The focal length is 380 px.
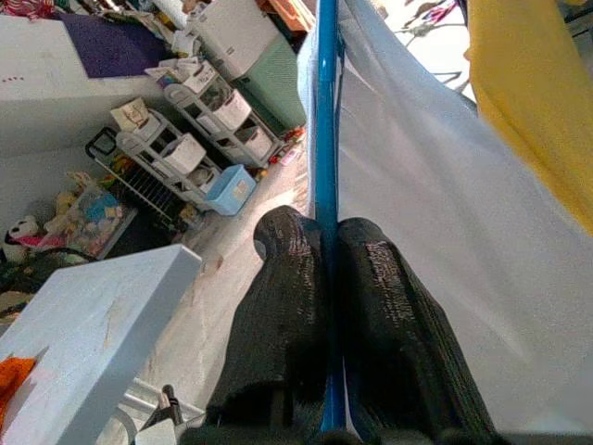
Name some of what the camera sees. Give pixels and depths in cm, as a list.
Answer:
- blue bar [325, 139]: 10.6 cm

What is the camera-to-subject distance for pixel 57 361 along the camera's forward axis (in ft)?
2.050

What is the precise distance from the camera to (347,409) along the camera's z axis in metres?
0.075

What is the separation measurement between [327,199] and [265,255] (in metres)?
0.026

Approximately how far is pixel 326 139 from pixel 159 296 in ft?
1.796

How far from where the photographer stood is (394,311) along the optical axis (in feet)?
0.206

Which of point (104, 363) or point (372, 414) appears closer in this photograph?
point (372, 414)

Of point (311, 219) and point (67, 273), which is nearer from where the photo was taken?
point (311, 219)

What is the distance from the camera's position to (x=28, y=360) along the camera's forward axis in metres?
0.684

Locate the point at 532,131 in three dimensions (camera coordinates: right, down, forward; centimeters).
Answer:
(37.6, -13.9, 59.2)

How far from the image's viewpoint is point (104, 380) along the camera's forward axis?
1.666 ft

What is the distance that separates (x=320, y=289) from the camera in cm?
6.6

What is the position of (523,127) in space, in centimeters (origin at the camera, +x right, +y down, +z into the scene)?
(36.1, -14.4, 59.0)

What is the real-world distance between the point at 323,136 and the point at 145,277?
0.595 m

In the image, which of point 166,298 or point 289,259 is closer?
point 289,259

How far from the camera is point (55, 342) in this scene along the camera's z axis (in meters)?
0.698

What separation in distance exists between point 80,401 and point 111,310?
0.540ft

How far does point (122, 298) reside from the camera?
62.6 cm
